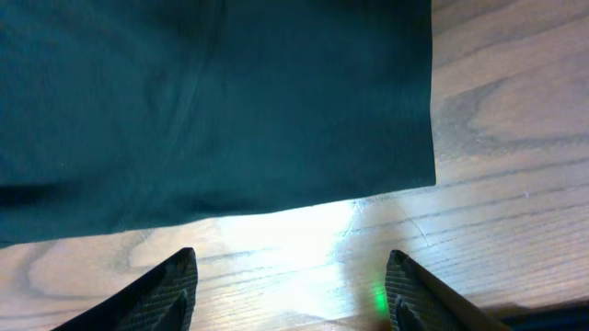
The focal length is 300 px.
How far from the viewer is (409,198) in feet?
0.567

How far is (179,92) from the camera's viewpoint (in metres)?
0.143

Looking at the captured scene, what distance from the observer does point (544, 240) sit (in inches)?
7.39

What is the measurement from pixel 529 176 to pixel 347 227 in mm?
104

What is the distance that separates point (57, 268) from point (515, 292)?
0.343 m

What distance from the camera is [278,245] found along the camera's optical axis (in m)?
0.199

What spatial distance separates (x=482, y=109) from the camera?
0.142 m

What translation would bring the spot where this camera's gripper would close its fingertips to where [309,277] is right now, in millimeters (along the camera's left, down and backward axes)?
(-13, 47, -122)

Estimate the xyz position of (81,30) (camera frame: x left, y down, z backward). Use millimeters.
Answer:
(92, -58, -129)

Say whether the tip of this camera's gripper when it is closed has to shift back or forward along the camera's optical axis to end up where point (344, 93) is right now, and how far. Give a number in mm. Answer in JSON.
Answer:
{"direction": "forward", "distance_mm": 44}

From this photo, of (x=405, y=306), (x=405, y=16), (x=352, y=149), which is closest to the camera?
(x=405, y=306)

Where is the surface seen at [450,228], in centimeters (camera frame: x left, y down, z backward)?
(-9.9, 4.0, -18.5)

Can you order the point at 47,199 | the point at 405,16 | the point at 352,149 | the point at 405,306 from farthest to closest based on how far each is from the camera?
the point at 47,199, the point at 352,149, the point at 405,16, the point at 405,306

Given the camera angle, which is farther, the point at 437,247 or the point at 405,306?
the point at 437,247

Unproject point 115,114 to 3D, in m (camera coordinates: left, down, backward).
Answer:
(0.090, -0.025, -0.151)

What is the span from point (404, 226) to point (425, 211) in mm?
16

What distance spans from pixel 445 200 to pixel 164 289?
158 mm

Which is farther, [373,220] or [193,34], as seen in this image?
[373,220]

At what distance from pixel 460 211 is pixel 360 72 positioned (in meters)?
0.108

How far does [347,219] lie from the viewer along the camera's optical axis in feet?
0.603

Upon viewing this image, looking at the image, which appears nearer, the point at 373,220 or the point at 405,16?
the point at 405,16

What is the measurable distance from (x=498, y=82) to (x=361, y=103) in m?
0.062

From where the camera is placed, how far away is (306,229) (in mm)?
190

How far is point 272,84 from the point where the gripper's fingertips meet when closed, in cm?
8.4

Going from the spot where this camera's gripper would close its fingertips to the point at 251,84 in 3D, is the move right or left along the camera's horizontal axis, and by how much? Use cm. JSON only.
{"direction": "left", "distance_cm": 1.8}

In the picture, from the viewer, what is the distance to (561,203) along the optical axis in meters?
0.171

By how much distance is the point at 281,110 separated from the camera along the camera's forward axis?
0.145 m
